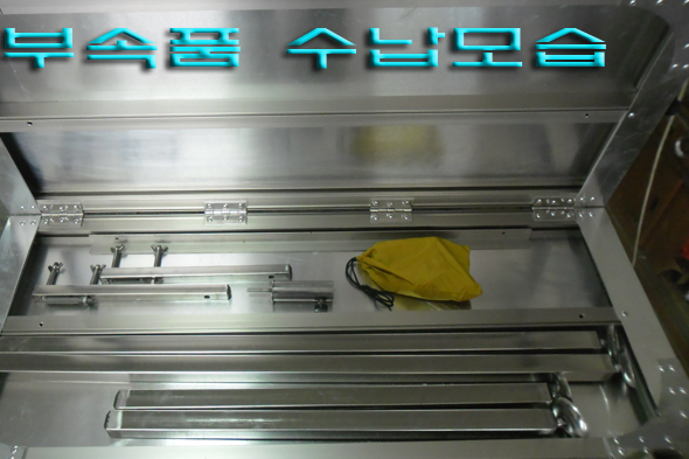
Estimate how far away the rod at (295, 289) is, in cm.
103.1
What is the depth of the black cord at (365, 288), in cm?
104.1
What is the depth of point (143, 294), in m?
1.064
